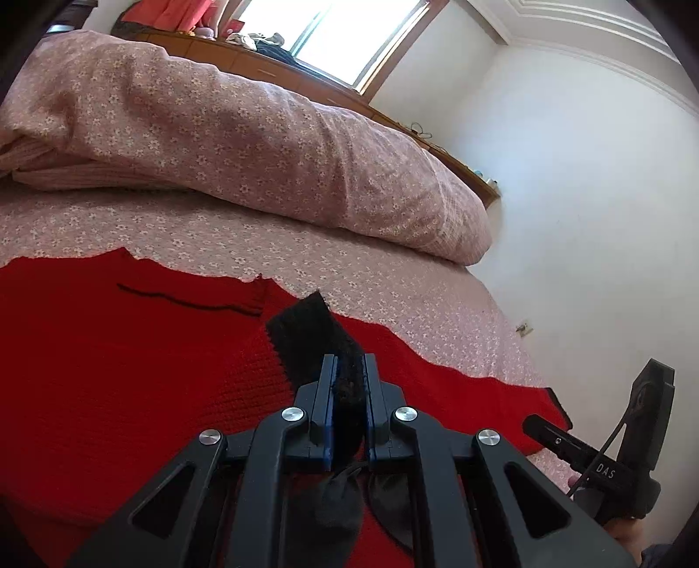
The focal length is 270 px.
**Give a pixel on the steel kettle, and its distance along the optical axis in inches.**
I'd need a view that shows the steel kettle, and this one doesn't.

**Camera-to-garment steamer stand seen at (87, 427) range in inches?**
There isn't a garment steamer stand in this view.

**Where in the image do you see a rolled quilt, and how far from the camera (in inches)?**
(262, 131), 10.0 inches

